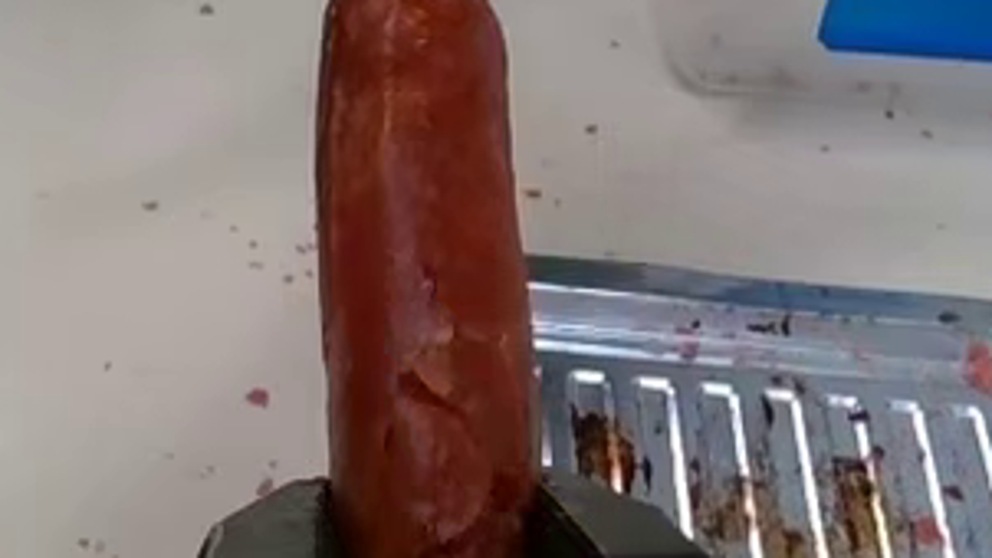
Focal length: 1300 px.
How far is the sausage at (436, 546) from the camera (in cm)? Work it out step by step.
Physical size ≈ 1.2 cm
Opposite edges: (343, 550), (520, 544)
Size in pixels = √((520 - 343)² + (550 - 544)²) = 177 px
Depth = focal length · physical size / size in pixels = 1300 · 1.2 / 177 = 8.8 cm
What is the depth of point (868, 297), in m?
0.25
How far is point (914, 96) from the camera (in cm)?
29.8
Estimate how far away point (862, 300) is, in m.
0.25
